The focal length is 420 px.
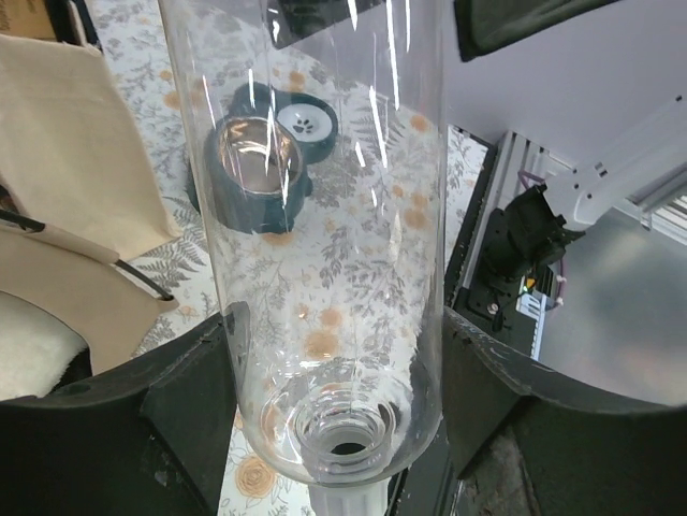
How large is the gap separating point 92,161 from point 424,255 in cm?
38.7

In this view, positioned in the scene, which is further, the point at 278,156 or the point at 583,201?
the point at 583,201

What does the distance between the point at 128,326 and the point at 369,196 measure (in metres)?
0.380

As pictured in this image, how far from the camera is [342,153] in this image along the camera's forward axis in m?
0.091

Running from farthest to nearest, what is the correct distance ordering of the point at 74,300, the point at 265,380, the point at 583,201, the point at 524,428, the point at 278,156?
the point at 583,201
the point at 74,300
the point at 265,380
the point at 278,156
the point at 524,428

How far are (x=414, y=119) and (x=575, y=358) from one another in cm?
60.5

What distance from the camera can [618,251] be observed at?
2.351 feet

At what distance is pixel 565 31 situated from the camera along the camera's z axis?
0.641m

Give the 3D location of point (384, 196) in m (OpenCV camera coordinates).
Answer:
(0.009, -0.015, 0.096)

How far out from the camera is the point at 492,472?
0.285 ft

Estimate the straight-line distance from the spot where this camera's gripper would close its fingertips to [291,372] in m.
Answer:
0.043

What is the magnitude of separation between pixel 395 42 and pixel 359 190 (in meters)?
0.031

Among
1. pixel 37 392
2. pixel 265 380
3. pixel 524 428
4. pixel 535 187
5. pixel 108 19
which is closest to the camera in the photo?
pixel 524 428

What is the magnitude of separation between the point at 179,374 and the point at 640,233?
2.897ft

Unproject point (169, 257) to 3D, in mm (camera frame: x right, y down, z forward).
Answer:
(-211, -5, 501)

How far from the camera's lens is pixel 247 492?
406mm

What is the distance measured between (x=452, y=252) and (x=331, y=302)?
1.781 feet

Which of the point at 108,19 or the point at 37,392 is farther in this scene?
the point at 108,19

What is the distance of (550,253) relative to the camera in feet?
1.688

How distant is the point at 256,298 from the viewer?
0.105 metres

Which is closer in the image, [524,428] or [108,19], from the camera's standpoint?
[524,428]

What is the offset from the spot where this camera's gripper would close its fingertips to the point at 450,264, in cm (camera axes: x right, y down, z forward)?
(15.4, -1.5, 45.8)

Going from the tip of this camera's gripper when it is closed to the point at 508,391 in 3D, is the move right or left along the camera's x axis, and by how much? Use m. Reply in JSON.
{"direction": "right", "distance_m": 0.033}

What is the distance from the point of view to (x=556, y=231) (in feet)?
1.611

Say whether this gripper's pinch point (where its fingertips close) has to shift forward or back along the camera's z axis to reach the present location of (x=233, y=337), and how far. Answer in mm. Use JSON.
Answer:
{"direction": "back", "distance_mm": 33}

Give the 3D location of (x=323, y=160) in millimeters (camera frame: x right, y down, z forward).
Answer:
(-5, -22, 91)

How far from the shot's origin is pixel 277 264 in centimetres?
10.0
